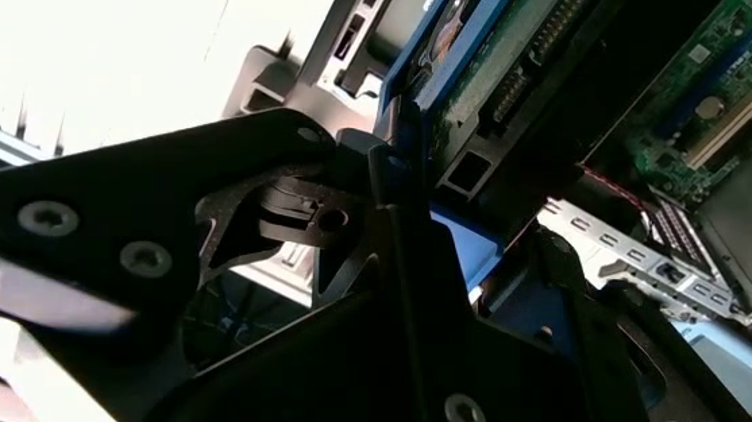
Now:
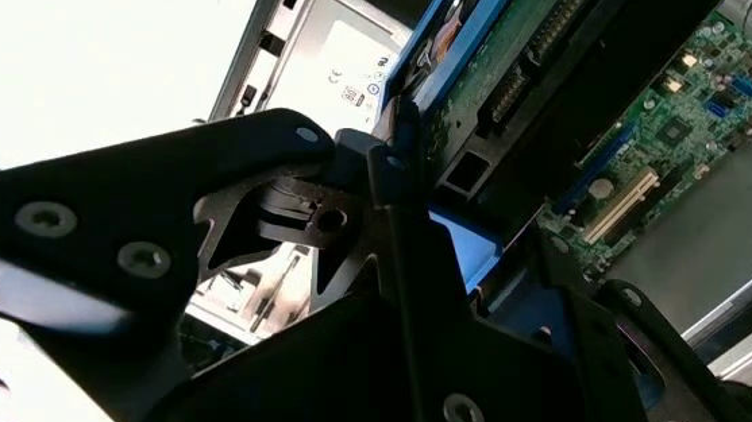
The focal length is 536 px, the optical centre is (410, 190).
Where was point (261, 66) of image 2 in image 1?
out of view
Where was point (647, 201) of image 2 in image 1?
out of view
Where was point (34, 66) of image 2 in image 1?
out of view
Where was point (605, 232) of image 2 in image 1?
[710, 156]
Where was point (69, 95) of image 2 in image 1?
[110, 22]
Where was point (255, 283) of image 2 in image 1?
hidden
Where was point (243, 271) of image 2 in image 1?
hidden
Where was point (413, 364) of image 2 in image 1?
on the gripper
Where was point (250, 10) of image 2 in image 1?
out of view
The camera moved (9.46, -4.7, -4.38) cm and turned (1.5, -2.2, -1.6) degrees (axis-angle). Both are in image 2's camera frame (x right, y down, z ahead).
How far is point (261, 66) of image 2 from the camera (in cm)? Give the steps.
Match in image 1: out of view, so can't triangulate
Depth by eye ≈ 29.7 cm
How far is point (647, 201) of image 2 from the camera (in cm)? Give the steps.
Match in image 1: out of view, so can't triangulate
Depth by eye ≈ 46.9 cm
